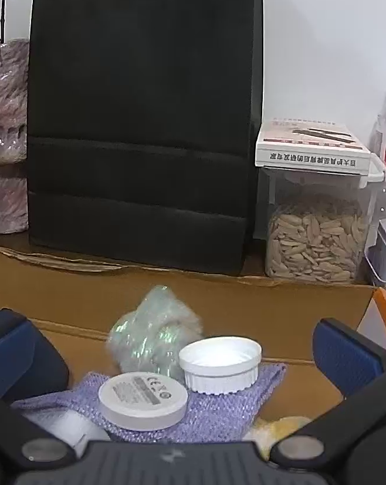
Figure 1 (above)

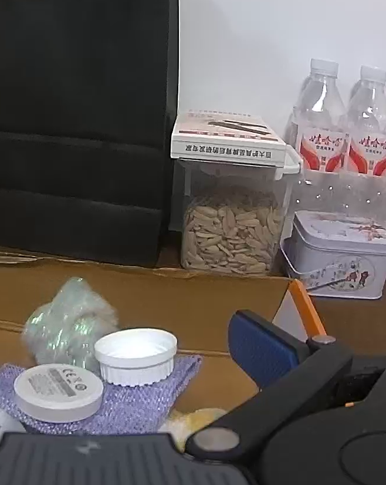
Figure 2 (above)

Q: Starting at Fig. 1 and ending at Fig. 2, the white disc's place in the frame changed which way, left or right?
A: left
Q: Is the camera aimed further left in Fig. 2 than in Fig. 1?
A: no
